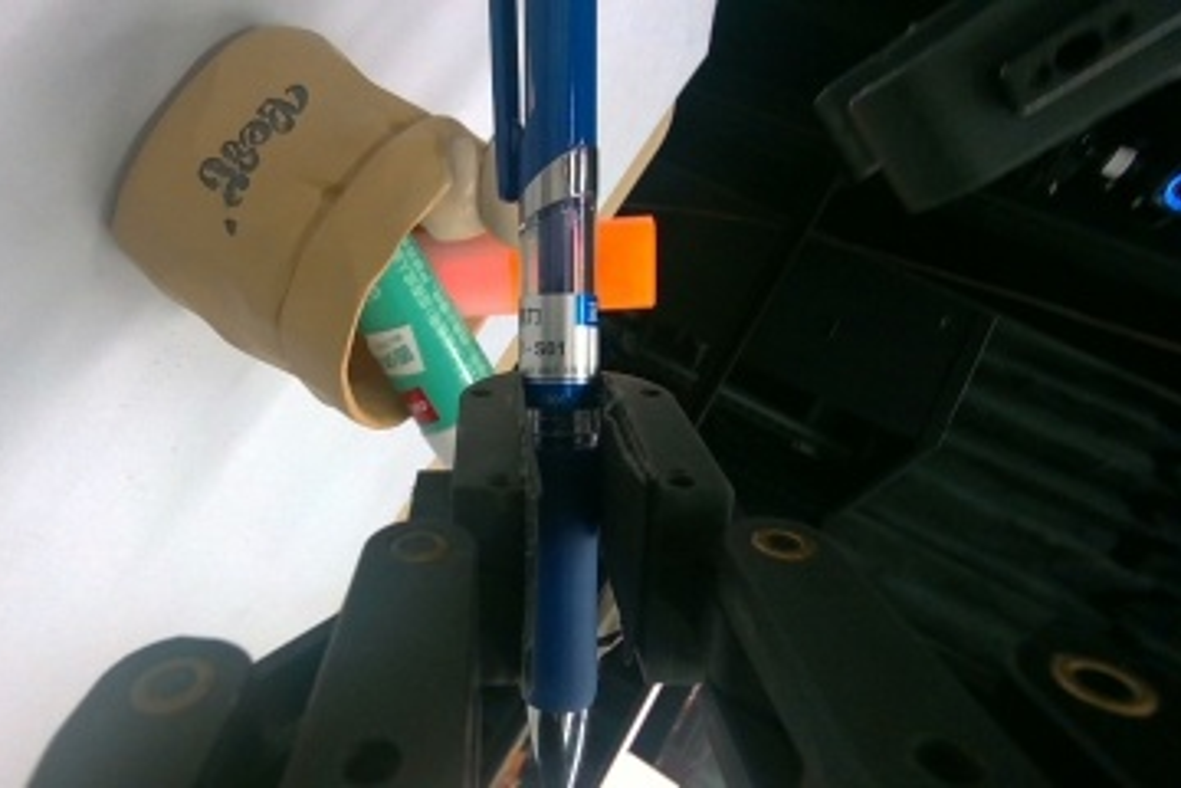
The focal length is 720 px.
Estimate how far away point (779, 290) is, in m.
1.408
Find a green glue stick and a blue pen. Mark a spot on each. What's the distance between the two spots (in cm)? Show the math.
Green glue stick: at (418, 336), depth ≈ 17.4 cm
Blue pen: at (542, 139), depth ≈ 8.4 cm
Gap in the image plane ≈ 2.9 cm
Depth gap = 17.4 - 8.4 = 9.0 cm
Distance = √(gap in the image plane² + depth gap²) = √(2.9² + 9.0²) = 9.5 cm
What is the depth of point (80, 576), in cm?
22.6
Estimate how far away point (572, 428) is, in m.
0.084
